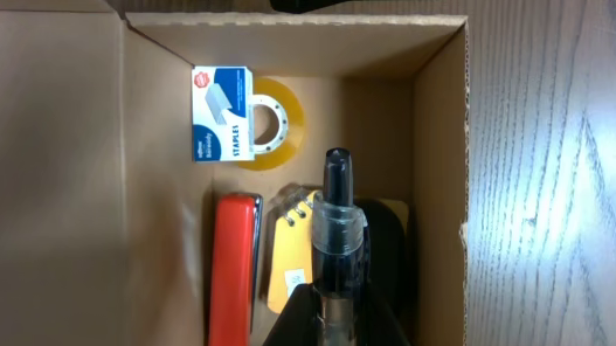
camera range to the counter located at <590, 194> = 23cm
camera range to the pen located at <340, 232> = 8cm
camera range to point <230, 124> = 21cm
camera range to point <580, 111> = 23cm
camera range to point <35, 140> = 15cm
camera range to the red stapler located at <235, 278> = 22cm
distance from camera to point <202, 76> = 21cm
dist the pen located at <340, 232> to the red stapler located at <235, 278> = 15cm
